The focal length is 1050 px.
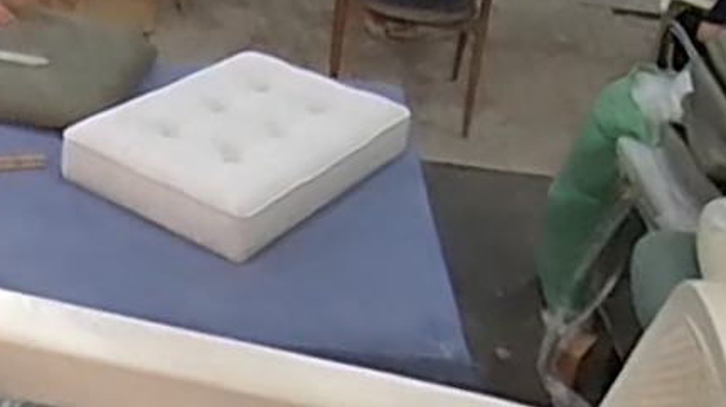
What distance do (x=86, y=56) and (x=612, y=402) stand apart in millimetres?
1381

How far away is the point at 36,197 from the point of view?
5.334 feet

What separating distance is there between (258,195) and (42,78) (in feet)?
1.988

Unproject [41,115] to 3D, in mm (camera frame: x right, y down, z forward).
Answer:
(-588, -161, 1866)

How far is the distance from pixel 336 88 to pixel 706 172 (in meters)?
0.807

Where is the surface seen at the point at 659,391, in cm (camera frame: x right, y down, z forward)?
(23.1, 14.7, 87.2)

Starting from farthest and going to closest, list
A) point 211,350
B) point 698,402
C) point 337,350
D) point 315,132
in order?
1. point 315,132
2. point 337,350
3. point 698,402
4. point 211,350

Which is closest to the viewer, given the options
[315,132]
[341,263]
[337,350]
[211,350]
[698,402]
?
[211,350]

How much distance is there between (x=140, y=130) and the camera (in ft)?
5.866

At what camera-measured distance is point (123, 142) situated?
173.1 centimetres

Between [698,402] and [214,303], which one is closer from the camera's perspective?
[698,402]

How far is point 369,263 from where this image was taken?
5.490ft

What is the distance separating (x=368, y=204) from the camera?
180.5 centimetres

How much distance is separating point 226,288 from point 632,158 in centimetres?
133.3

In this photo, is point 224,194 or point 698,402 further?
point 224,194

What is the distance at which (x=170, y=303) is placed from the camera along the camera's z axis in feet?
5.005

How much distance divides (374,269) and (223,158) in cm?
31.3

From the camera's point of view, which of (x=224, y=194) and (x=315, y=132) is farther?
(x=315, y=132)

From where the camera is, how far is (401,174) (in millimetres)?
1918

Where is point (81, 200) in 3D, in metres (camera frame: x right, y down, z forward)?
(-0.441, -0.004, 1.610)

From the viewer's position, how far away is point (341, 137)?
1.871 m

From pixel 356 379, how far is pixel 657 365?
503mm

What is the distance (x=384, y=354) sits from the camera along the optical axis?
1.498m
